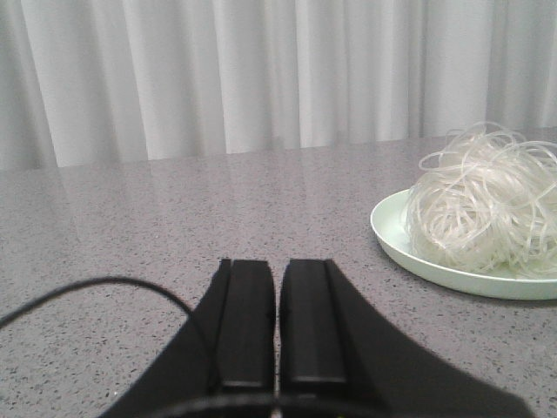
The scene depth at the spot at (x=114, y=300) is 310mm.
The photo places the spot at (x=304, y=52) at a depth of 658mm.
The depth gap between the spot at (x=419, y=289) and the farther spot at (x=115, y=99) is 396mm.
The estimated depth of the spot at (x=121, y=73) from the camera is 671mm.
The spot at (x=98, y=208) and the spot at (x=338, y=64) differ in depth, and the closer of them is the spot at (x=98, y=208).
